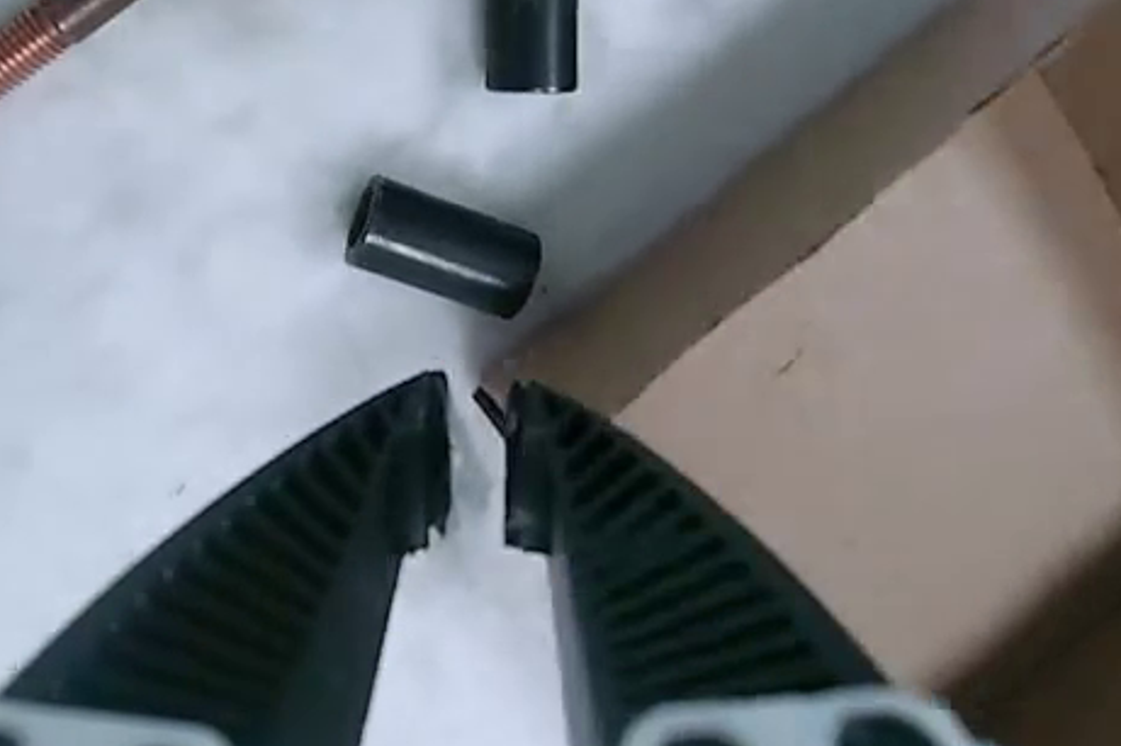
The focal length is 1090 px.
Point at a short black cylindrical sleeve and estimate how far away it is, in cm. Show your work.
Location: (441, 246)
Edges: (353, 216), (533, 282)
Apparent span = √((533 − 353)² + (282 − 216)²) = 192 px
Physical span ≈ 3.6 cm
Depth = focal length × physical span / apparent span = 1090 × 3.6 / 192 = 20.4 cm
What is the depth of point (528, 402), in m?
0.131
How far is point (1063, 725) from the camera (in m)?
0.255
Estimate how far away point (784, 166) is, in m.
0.228
